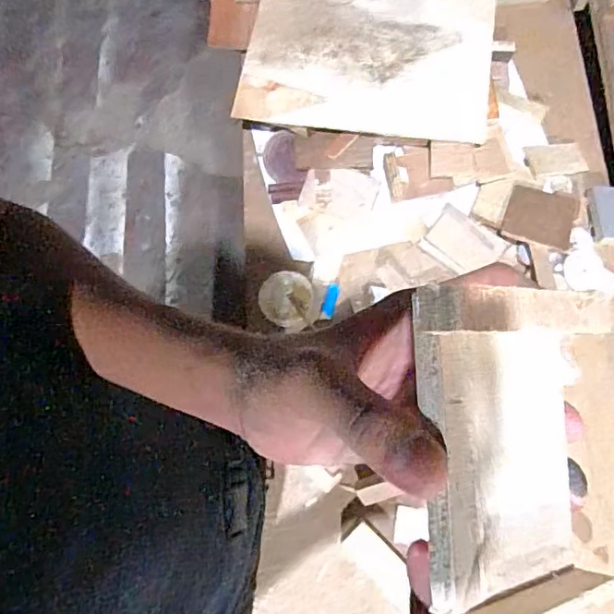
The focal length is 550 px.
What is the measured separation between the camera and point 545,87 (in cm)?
79.6

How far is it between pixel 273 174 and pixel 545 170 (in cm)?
38.1

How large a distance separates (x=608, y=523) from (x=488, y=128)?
518 mm

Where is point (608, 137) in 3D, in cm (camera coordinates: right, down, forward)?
(44.9, -25.7, 78.9)

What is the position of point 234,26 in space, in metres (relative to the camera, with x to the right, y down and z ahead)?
(-0.110, -0.442, 0.837)

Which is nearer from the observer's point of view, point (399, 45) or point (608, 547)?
point (608, 547)

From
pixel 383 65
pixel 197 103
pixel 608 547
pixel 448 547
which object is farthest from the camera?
pixel 197 103

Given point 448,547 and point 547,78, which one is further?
point 547,78

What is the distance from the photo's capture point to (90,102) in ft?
5.307

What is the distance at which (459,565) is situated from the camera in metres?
0.173

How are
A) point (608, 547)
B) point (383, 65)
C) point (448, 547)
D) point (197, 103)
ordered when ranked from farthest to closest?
point (197, 103)
point (383, 65)
point (608, 547)
point (448, 547)

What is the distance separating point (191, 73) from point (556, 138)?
49.43 inches

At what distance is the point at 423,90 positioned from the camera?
73.7cm

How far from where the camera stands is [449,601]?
17.4 cm

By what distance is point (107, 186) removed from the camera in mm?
1638

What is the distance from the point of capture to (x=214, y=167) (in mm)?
1642

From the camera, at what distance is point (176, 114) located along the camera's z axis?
65.56 inches

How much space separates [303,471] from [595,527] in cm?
35.4

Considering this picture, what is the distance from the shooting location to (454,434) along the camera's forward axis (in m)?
0.177

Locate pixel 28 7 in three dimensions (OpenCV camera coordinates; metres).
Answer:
(-0.884, -0.968, 1.740)

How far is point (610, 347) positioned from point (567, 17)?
0.509 meters

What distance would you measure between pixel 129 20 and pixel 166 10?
0.398ft
